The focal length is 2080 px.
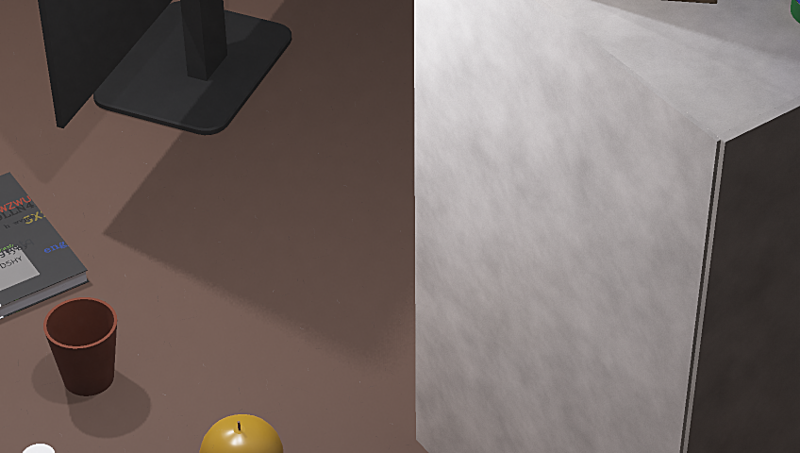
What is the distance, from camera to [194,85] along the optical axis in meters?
2.410

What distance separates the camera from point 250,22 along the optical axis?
98.52 inches

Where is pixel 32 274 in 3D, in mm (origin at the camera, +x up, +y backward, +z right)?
(-50, -2161, -382)

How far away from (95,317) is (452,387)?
39.0 centimetres

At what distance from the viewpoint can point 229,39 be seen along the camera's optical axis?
2.477m

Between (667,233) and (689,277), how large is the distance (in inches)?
1.39

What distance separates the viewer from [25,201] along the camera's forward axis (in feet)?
7.373

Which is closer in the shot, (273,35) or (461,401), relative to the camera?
(461,401)

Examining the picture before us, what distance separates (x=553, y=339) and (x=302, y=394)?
16.96 inches

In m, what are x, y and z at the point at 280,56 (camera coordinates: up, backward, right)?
(0.202, -2.464, -0.142)

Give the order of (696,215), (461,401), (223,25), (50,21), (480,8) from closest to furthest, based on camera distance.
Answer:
(696,215)
(480,8)
(461,401)
(50,21)
(223,25)

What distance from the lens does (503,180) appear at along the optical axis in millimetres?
1656

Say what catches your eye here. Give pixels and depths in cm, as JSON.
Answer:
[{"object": "cup", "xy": [83, 343], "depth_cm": 207.4}]

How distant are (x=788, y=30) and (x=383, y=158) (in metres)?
0.898

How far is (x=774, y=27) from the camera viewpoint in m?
1.482

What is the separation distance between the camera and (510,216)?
1.669 meters

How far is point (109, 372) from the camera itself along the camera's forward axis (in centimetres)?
204.7

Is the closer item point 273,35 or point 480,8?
point 480,8
